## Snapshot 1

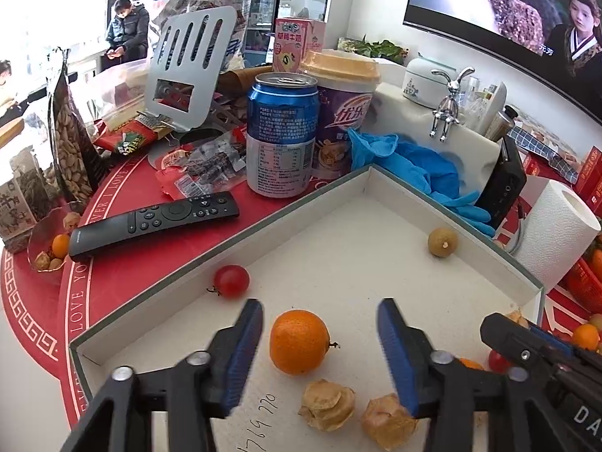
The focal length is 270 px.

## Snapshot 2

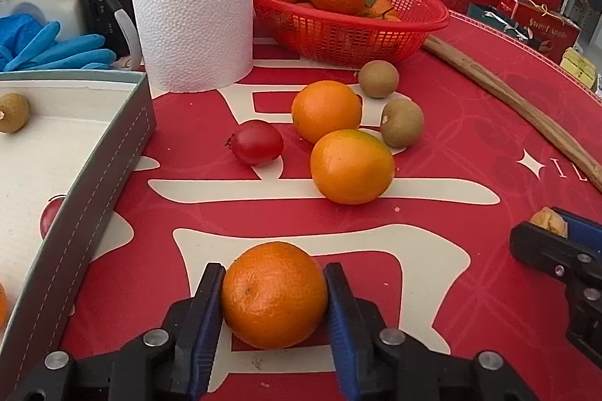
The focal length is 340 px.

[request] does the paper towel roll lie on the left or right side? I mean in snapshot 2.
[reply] left
